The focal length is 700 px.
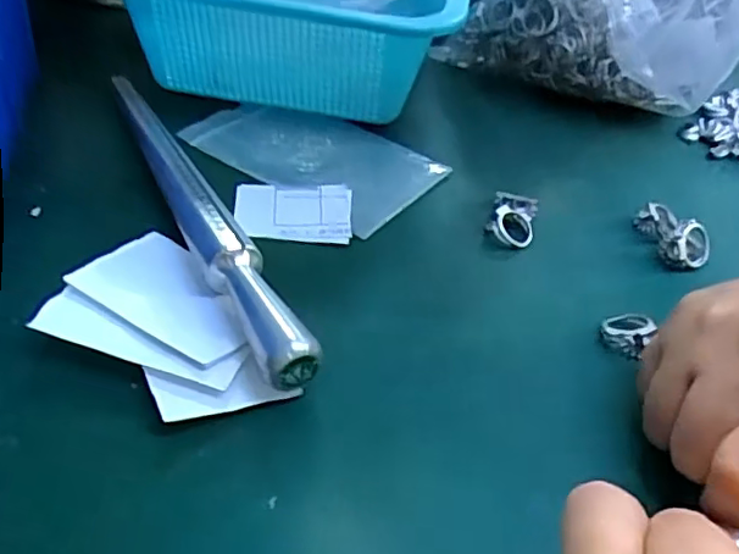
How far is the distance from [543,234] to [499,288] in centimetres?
4.6

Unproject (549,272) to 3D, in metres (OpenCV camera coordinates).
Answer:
(0.083, -0.002, 0.321)

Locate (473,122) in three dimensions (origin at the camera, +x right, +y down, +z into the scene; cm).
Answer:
(6.3, -9.3, 42.2)

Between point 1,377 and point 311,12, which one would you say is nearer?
point 1,377

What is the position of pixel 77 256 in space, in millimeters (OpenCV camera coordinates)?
(-125, -9, 299)

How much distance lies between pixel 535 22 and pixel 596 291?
19.2cm

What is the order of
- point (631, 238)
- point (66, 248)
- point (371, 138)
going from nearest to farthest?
point (66, 248) < point (631, 238) < point (371, 138)

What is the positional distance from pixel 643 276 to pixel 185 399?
0.214 meters

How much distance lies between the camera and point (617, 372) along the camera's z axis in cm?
28.0

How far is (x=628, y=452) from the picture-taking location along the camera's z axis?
0.255 m

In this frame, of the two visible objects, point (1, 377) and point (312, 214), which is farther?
point (312, 214)

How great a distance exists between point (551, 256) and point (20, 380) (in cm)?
23.0

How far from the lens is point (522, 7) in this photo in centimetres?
42.0

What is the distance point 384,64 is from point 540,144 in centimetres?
11.2

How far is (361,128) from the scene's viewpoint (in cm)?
40.0

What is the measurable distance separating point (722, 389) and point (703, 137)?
0.263 m

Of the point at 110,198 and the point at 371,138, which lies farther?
the point at 371,138

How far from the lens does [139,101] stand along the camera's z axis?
0.378 meters

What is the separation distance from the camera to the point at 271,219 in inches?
12.83

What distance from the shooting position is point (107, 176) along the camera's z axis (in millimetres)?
336

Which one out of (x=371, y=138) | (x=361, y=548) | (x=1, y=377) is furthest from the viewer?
(x=371, y=138)

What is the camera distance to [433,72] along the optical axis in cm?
46.7

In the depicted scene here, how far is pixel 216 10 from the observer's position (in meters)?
0.341
